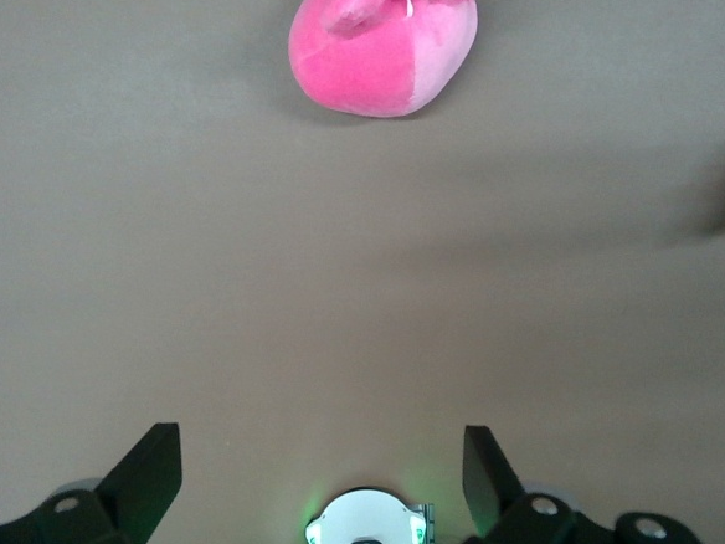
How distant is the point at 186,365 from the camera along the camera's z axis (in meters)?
0.652

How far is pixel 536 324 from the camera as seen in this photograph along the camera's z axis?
2.123ft

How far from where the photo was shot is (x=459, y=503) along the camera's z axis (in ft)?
2.402

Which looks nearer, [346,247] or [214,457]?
[346,247]

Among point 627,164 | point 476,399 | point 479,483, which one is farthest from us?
point 476,399

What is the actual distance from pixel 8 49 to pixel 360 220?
17.49 inches

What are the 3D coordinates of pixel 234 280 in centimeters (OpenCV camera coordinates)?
(-16.6, 1.0, 61.8)

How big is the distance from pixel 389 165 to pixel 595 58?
26.6cm

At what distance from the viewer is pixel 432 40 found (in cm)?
39.0

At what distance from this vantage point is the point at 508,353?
658 mm

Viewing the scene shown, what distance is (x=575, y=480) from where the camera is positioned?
722 millimetres

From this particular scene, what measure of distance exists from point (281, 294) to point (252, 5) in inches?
13.36

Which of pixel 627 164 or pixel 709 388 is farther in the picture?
pixel 709 388

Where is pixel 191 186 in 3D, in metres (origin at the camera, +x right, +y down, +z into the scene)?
(-0.208, -0.104, 0.581)

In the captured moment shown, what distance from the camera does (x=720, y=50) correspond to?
0.559 metres

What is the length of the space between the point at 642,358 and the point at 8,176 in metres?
0.856

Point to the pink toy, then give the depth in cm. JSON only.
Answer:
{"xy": [381, 46], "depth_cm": 39.2}

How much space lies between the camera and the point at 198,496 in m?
0.717
